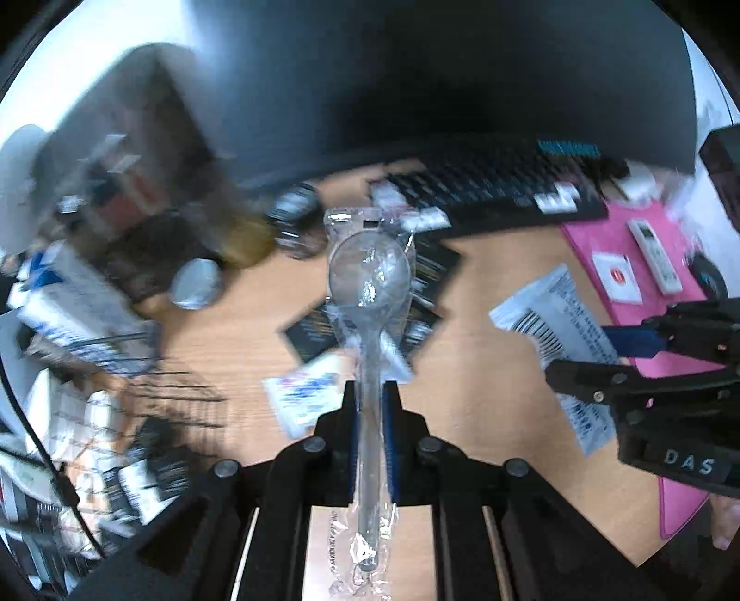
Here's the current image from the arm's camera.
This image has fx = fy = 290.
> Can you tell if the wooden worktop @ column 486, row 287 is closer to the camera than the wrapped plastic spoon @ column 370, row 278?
No
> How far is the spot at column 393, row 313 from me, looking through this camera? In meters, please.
The camera sees the spot at column 393, row 313 at a depth of 0.128 m.
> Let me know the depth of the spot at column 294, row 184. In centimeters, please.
Along the camera's viewing axis, the spot at column 294, row 184 is 19.1 cm out.
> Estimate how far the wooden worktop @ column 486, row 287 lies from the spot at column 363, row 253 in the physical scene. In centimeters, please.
A straight line from the spot at column 363, row 253 to the wooden worktop @ column 486, row 287 would be 17.0 cm long.
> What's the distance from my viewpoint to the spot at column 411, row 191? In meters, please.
The range from the camera to the spot at column 411, row 191 is 0.299 m.
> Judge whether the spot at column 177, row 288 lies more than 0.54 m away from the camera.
No
